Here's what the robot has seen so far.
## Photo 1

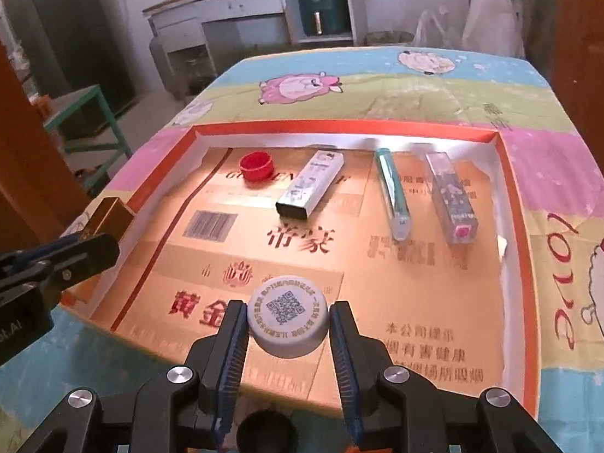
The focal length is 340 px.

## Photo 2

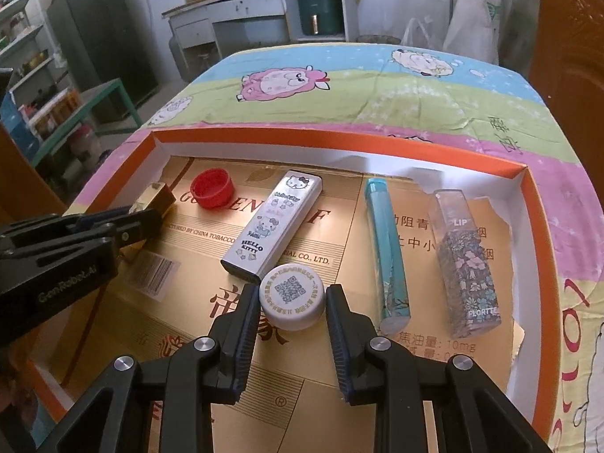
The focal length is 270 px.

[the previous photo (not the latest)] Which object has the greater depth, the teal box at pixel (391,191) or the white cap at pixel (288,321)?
teal box

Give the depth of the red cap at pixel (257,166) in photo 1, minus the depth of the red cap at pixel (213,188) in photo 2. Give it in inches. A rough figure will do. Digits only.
5

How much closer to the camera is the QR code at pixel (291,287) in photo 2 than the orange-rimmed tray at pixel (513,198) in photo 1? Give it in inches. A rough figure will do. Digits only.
3

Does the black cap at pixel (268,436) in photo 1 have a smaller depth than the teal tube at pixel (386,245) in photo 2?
nope

